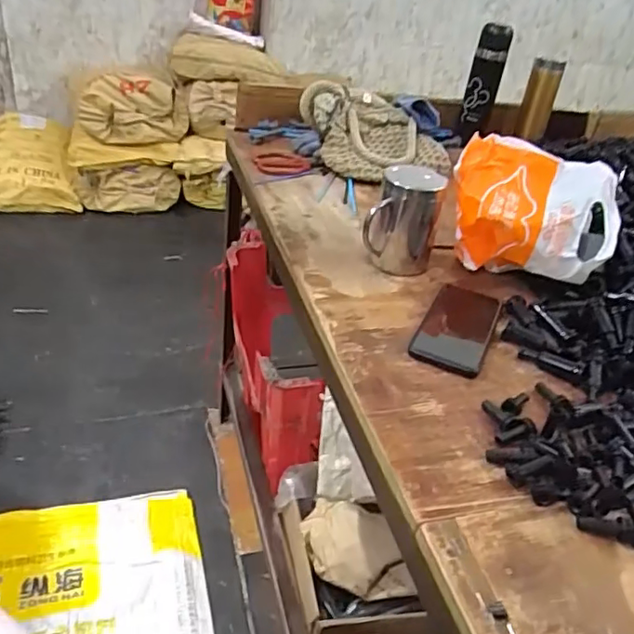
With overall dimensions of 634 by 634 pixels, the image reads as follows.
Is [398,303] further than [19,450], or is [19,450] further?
[19,450]

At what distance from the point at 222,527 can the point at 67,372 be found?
2.057ft

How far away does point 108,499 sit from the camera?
1.28 meters

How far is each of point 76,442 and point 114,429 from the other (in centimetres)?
9.0

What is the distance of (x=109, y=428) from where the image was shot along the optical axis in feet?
4.62

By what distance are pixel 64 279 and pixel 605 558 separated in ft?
6.09

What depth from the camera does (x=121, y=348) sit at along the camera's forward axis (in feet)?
5.33

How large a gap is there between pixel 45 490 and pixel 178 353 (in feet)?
1.65

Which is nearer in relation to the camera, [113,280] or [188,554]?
[188,554]

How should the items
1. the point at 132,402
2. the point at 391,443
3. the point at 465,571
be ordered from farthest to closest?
the point at 132,402, the point at 391,443, the point at 465,571

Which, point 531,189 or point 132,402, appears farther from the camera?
point 132,402

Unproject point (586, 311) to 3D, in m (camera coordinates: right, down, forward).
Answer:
(0.306, -0.006, 0.662)

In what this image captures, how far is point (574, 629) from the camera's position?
38.0 centimetres

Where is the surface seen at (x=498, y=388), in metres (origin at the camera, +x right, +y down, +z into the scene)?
(0.180, 0.070, 0.577)

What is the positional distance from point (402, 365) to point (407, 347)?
0.087ft

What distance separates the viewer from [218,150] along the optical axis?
2.17m

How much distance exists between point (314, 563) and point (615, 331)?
60.4 cm

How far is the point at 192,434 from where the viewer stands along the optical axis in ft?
4.71

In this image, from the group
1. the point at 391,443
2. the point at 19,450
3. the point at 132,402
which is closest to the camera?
the point at 391,443

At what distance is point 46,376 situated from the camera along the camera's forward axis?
152.8 cm

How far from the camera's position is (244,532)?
49.16 inches

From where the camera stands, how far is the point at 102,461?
134.2 cm

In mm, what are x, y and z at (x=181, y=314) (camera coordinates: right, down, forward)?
(-418, -7, 1816)
